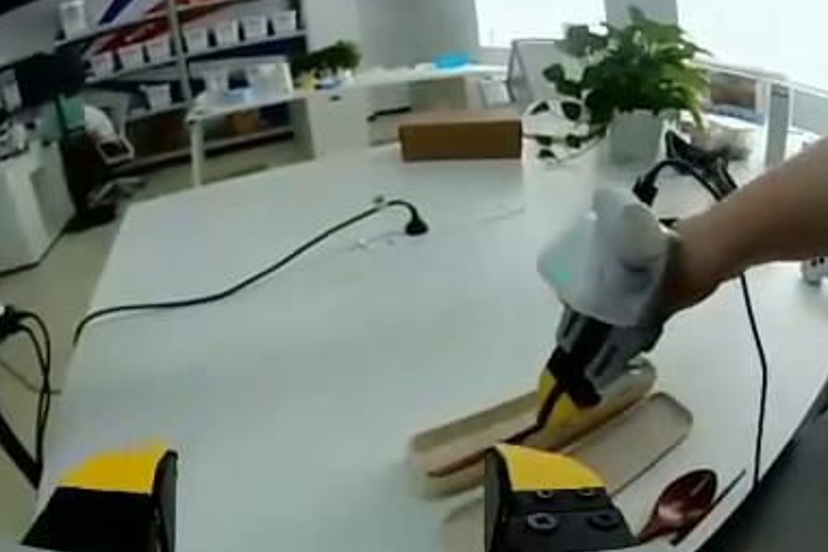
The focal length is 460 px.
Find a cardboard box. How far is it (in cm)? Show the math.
Location: (446, 133)
Endpoints: (398, 134), (520, 134)
Span in the image = 520 - 398 = 122 px
Real span ≈ 29.9 cm
Depth = focal length · real span / span in the image = 460 · 29.9 / 122 = 112.7 cm
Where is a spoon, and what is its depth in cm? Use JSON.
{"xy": [690, 496], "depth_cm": 23.4}
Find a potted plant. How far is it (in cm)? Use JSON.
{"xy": [635, 79], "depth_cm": 85.7}
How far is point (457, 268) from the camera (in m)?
0.610
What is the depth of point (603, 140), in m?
0.996
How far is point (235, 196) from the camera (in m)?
1.060
